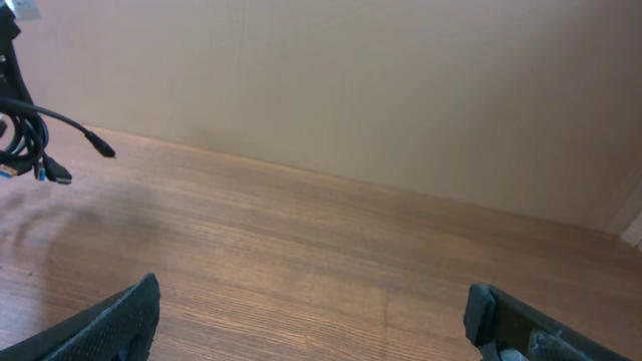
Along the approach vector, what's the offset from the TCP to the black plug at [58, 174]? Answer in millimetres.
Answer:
Around 293 mm to go.
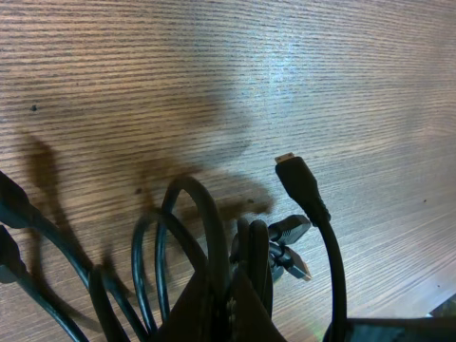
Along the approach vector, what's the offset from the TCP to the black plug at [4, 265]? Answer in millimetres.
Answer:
Around 15 mm to go.
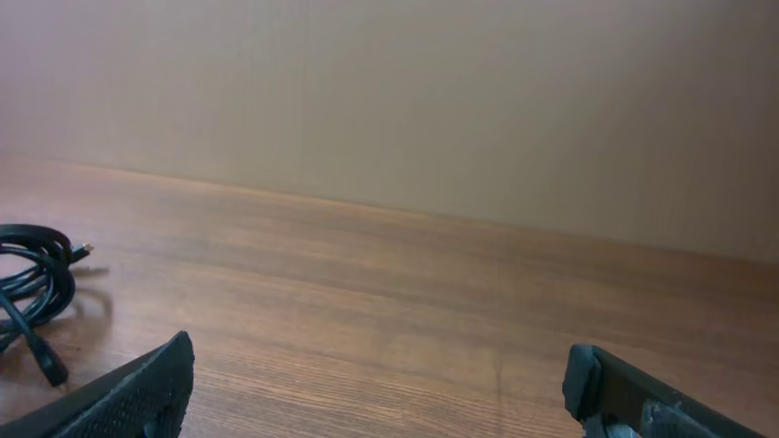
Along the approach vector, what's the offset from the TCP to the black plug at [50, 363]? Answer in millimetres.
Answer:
Around 140 mm to go.
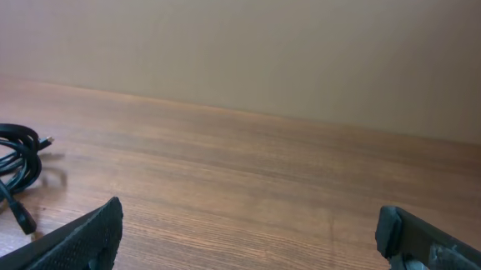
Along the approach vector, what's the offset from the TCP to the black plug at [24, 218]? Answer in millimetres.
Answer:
Around 140 mm to go.
